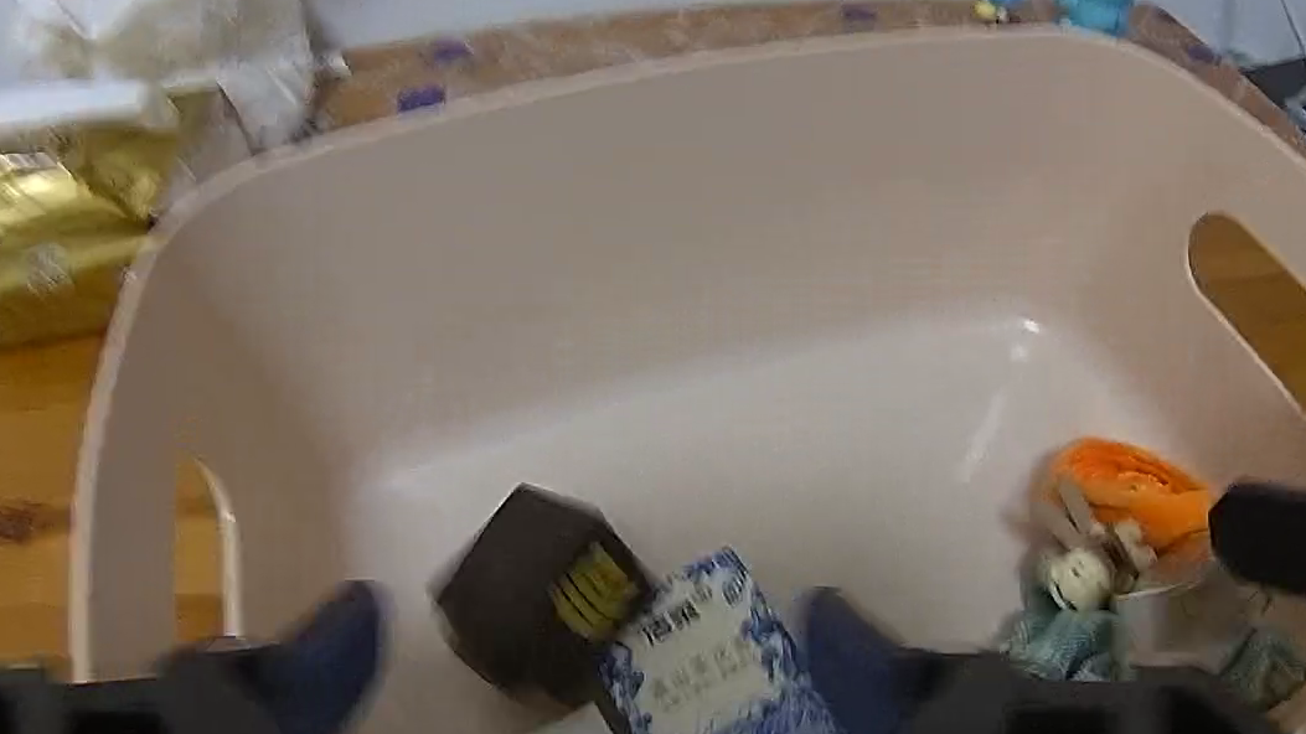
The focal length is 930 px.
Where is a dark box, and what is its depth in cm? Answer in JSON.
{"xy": [538, 594], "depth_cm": 21.2}
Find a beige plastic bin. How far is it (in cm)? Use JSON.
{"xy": [842, 154], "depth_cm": 26.5}
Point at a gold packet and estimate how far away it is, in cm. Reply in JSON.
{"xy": [24, 241], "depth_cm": 33.4}
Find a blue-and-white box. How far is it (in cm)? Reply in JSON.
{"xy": [718, 712], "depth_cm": 21.0}
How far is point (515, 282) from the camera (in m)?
0.265
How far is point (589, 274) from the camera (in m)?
0.271
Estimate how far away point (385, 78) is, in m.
0.501
